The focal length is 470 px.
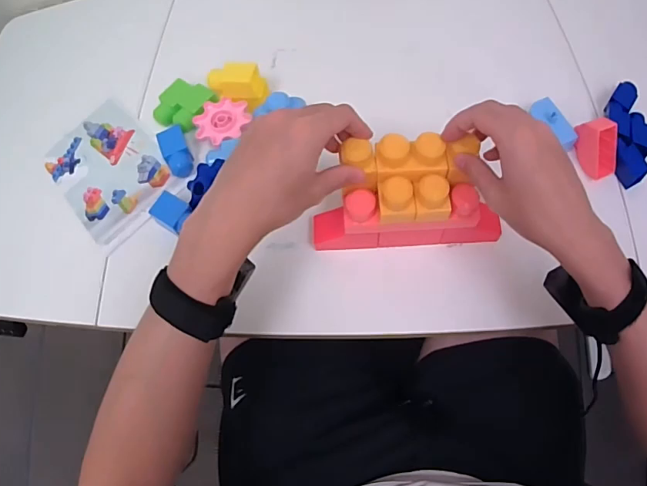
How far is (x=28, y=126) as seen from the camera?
596mm

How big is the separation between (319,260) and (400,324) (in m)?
0.110

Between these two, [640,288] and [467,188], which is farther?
[467,188]

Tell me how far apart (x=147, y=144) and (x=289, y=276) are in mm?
257

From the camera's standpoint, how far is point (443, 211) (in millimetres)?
417

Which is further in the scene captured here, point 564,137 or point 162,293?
point 564,137

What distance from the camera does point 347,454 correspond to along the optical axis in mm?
481

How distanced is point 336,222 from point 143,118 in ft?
1.007

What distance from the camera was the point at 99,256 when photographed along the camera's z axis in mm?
510

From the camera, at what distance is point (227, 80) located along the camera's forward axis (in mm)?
501

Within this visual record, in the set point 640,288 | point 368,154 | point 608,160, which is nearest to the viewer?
point 640,288

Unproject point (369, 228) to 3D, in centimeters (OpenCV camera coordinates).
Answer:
(4.3, -1.4, 44.3)

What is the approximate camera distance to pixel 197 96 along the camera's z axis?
1.787ft

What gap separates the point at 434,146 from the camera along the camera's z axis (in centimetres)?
39.8

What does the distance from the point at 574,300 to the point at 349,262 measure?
22.8 centimetres

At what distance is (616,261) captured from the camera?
30.7 cm

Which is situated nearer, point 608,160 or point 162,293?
point 162,293

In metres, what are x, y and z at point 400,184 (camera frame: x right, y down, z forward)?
(0.068, -0.050, 0.409)

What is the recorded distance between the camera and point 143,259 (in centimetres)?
50.4

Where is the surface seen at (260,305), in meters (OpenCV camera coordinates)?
(-0.065, 0.065, 0.484)

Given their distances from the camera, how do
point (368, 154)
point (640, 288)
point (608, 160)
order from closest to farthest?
point (640, 288)
point (368, 154)
point (608, 160)

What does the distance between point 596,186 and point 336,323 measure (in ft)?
1.118

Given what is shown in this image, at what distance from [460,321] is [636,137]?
1.047 ft
